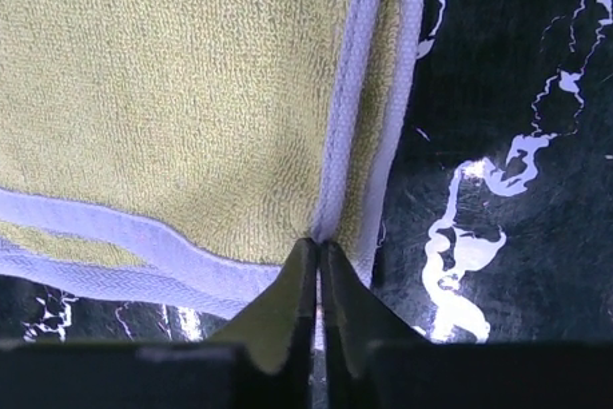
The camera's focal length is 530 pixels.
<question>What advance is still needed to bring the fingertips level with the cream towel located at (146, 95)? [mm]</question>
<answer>40 mm</answer>
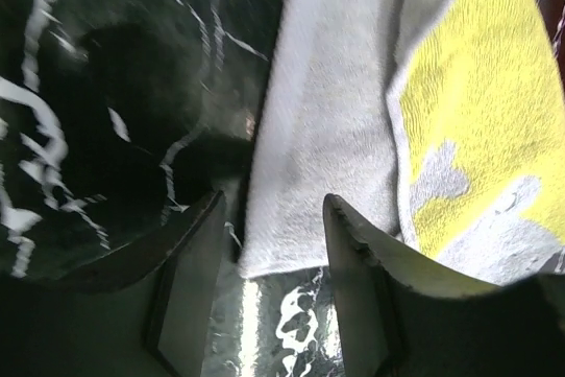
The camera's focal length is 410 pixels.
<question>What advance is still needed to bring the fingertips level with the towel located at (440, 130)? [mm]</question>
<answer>52 mm</answer>
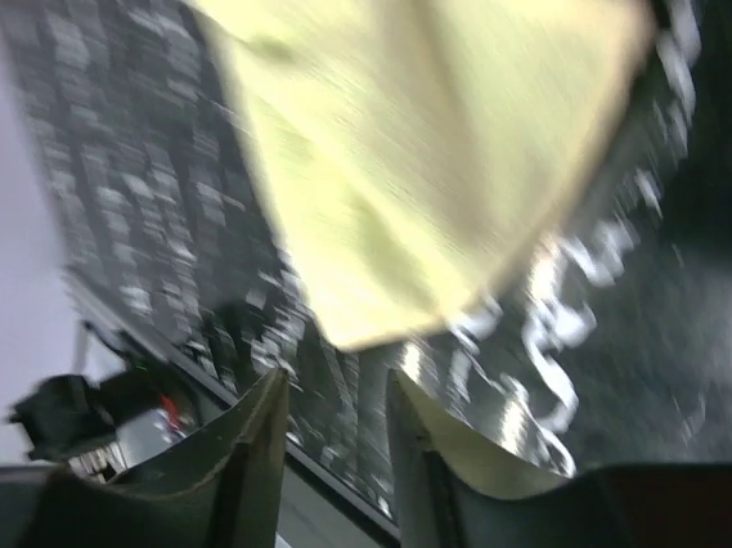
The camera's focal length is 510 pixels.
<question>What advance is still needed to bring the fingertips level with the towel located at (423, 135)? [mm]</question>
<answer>105 mm</answer>
